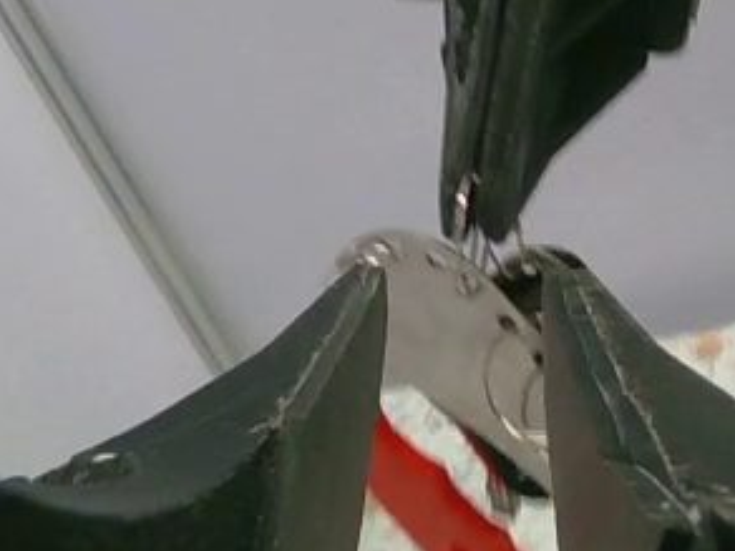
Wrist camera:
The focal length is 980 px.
| camera range to the spot at (64, 408) | 944mm |
| the spot at (212, 313) camera distance | 1102mm |
| estimated depth of the spot at (617, 376) | 97mm |
| depth to the spot at (695, 101) | 778mm |
| depth order the spot at (610, 23) vs the spot at (200, 207) - farther | the spot at (200, 207) |
| the spot at (240, 227) camera distance | 1025mm |
